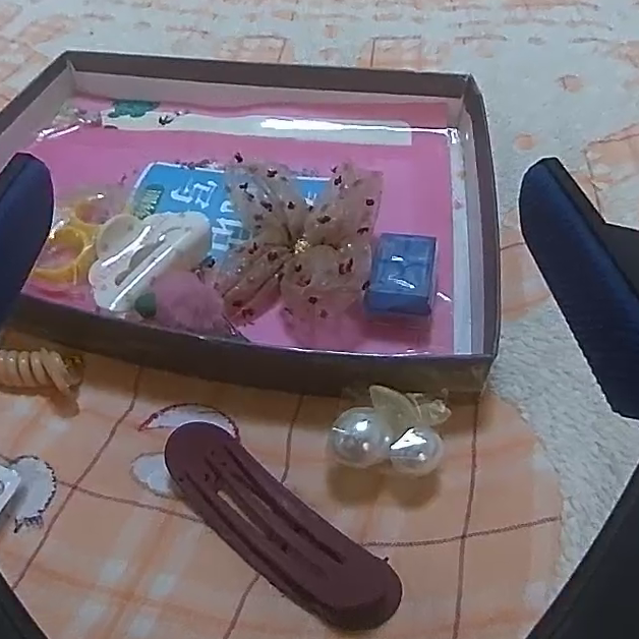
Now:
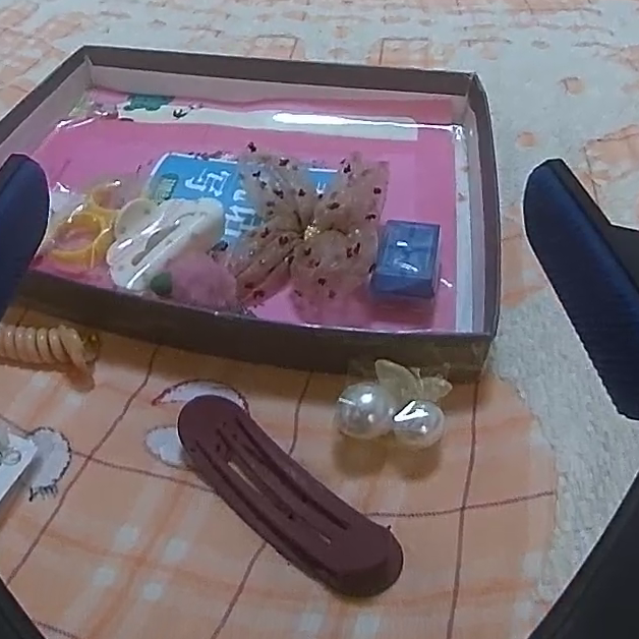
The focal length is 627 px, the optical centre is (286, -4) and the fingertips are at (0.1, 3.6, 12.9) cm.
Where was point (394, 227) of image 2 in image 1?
[388, 240]
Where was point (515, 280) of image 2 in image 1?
[515, 292]
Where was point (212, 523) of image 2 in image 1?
[202, 555]
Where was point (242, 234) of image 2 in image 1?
[230, 249]
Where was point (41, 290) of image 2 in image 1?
[21, 311]
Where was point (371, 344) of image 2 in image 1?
[366, 369]
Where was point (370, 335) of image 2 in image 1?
[365, 358]
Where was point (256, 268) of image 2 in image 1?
[245, 285]
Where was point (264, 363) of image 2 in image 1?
[253, 386]
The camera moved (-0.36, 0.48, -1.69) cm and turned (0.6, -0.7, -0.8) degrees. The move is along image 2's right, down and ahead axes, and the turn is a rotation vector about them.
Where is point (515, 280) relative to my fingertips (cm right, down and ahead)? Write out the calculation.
Match in image 1: (515, 292)
Lens distortion: too large to triangulate
Estimated depth ≈ 28.5 cm
Right of the camera ≈ 11.9 cm
Down from the camera ≈ 14.7 cm
Offset = (right, down, depth) - fingertips = (11.9, 14.7, 28.5) - (0.1, 3.6, 12.9) = (11.8, 11.1, 15.6) cm
If I closed now, would that point be between the fingertips? no
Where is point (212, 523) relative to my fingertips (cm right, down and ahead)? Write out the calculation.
Match in image 1: (202, 555)
Lens distortion: too large to triangulate
Estimated depth ≈ 17.0 cm
Right of the camera ≈ -2.7 cm
Down from the camera ≈ 19.6 cm
Offset = (right, down, depth) - fingertips = (-2.7, 19.6, 17.0) - (0.1, 3.6, 12.9) = (-2.8, 16.0, 4.1) cm
If I closed now, would that point be between the fingertips? no
